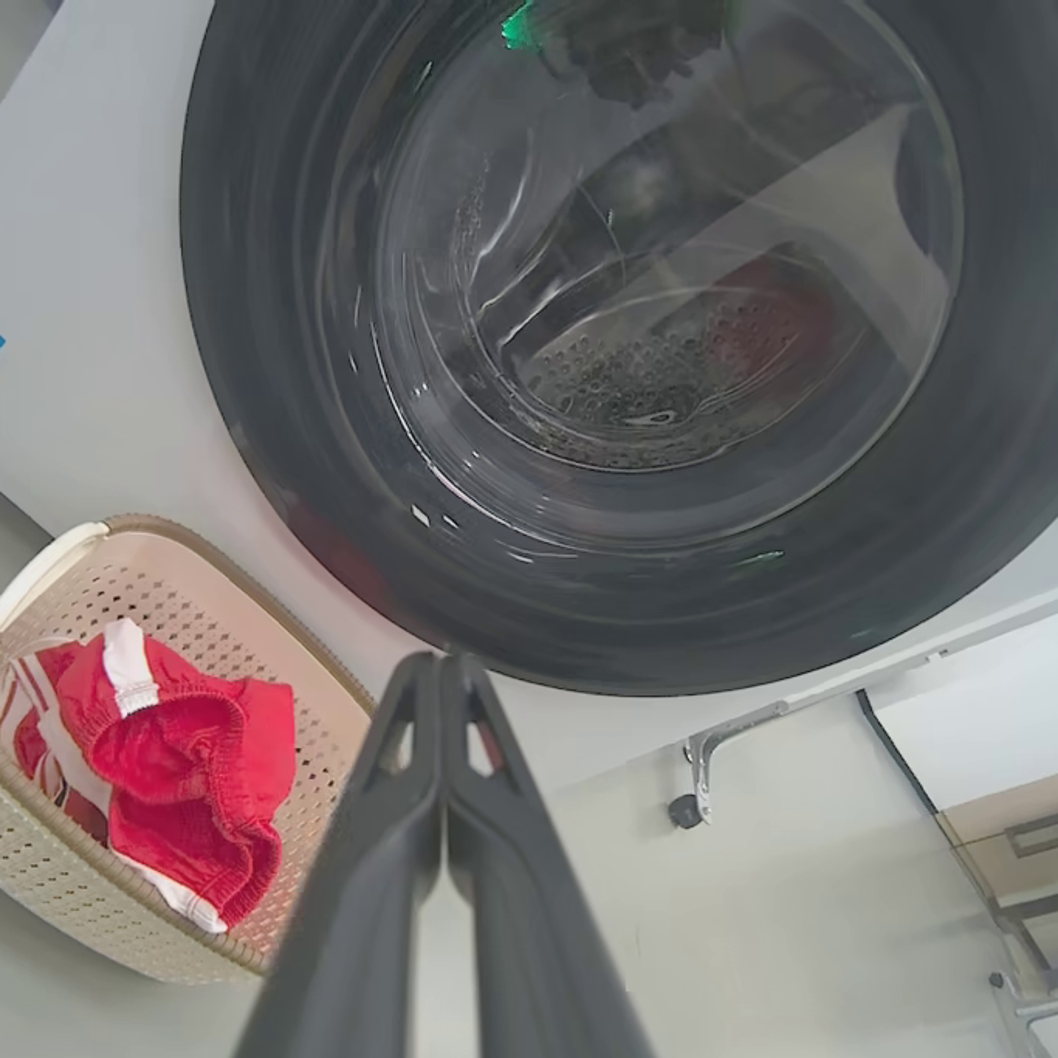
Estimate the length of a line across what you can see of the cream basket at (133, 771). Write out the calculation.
Actual span ≈ 21.8 cm
Edge pixels: (56, 926), (236, 568)
Apparent span = √((236 − 56)² + (926 − 568)²) = 401 px
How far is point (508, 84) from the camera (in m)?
0.354
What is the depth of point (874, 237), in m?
0.356
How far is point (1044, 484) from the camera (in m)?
0.345
